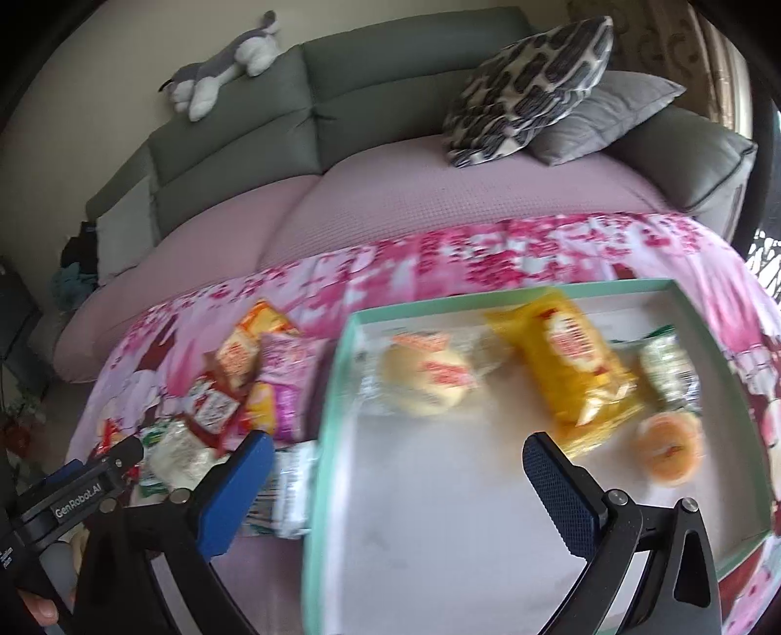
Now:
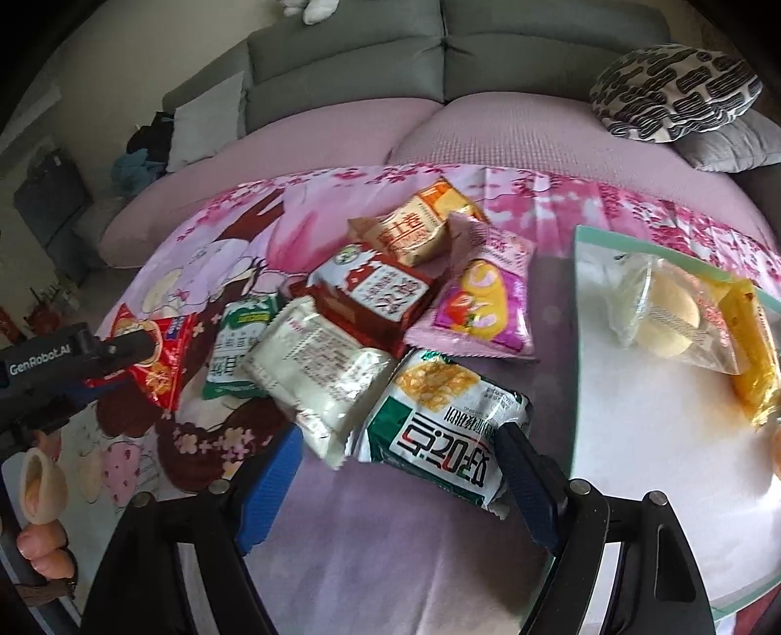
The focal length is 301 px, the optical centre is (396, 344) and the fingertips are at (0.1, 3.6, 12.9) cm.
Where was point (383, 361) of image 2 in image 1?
[214, 455]
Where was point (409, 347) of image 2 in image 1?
[228, 447]
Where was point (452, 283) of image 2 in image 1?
[244, 402]
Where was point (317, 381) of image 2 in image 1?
[179, 469]
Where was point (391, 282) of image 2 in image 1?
[217, 404]
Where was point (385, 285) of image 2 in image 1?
[213, 408]
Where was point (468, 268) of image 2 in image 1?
[252, 389]
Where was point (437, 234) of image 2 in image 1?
[254, 353]
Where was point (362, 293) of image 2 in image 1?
[200, 417]
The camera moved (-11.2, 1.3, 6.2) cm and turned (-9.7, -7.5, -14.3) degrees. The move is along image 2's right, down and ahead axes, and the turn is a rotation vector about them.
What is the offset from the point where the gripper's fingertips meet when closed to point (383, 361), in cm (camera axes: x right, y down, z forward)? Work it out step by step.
Match in image 1: (214, 455)
Lens distortion: too large to triangulate
Estimated depth ≈ 14.8 cm
Right of the camera = (x - centre x) × depth / focal length = (383 - 396) × 14.8 / 301 = -0.6 cm
Down from the camera = (y - centre y) × depth / focal length = (361 - 344) × 14.8 / 301 = 0.8 cm
From the fingertips = (right, down, depth) - fingertips = (-0.6, 0.8, 14.8) - (0.1, 3.6, 12.9) = (-0.7, -2.8, 1.9) cm
Between the fingers? no
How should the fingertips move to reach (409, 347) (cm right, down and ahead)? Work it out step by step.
Match in image 1: (228, 447)
Lens distortion: too large to triangulate
Estimated depth ≈ 14.6 cm
Right of the camera = (x - centre x) × depth / focal length = (409 - 396) × 14.6 / 301 = 0.6 cm
Down from the camera = (y - centre y) × depth / focal length = (347 - 344) × 14.6 / 301 = 0.1 cm
From the fingertips = (right, down, depth) - fingertips = (0.6, 0.1, 14.6) - (0.1, 3.6, 12.9) = (0.5, -3.5, 1.7) cm
Between the fingers? no
